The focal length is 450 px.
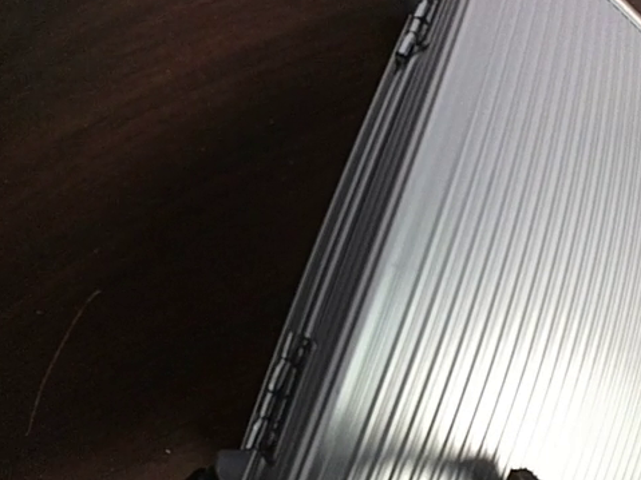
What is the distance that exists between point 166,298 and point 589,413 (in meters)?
0.124

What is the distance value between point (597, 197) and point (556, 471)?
0.231 feet

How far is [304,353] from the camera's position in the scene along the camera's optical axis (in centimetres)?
9.1

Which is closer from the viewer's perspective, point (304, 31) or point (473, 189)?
point (473, 189)

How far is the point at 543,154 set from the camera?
0.319ft

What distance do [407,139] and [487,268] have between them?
0.031 meters

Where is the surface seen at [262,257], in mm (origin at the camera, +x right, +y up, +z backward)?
(-18, -5, -142)

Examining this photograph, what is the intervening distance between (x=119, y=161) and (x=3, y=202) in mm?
42

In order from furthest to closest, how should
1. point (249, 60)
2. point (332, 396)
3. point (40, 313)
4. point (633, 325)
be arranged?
1. point (249, 60)
2. point (40, 313)
3. point (633, 325)
4. point (332, 396)

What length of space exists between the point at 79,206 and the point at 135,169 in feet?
0.071

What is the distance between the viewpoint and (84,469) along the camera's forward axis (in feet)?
0.388

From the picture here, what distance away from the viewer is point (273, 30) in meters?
0.151

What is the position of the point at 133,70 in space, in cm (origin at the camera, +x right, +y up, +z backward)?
(-6.4, 5.8, -13.7)

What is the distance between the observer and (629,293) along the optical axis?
10.0 centimetres

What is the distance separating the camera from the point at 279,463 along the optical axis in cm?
7.9

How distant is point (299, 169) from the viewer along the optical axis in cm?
14.8

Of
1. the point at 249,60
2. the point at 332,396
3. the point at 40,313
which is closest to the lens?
the point at 332,396

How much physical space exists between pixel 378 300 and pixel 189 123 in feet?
0.306

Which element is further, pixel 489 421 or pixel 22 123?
pixel 22 123

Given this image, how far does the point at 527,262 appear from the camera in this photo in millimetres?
92

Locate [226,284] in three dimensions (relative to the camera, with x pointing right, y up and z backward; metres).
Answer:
(-0.029, -0.014, -0.138)

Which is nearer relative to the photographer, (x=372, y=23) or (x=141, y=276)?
(x=141, y=276)

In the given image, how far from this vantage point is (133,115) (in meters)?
0.136
